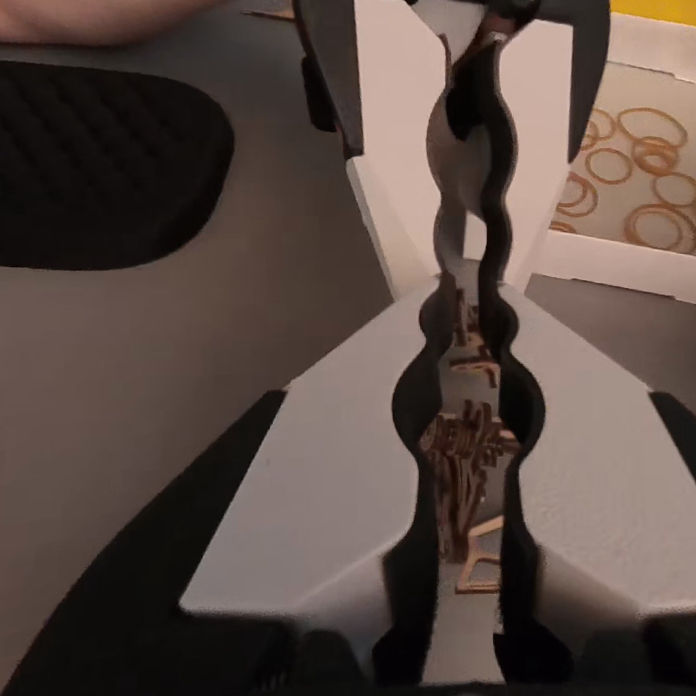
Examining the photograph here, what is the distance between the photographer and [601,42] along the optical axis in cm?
16.3

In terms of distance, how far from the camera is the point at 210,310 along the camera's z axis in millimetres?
294

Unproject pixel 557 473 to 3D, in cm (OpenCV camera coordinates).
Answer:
(2.9, 1.7, 7.6)

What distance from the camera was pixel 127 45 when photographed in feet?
1.282

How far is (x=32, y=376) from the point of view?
11.31 inches

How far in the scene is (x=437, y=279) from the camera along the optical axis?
0.412ft

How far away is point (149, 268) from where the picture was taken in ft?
1.014

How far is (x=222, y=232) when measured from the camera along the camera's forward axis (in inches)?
12.45

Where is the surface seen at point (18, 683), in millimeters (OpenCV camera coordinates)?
(-31, 33, 68)

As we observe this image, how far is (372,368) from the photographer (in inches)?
4.02

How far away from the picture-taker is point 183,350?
0.935ft
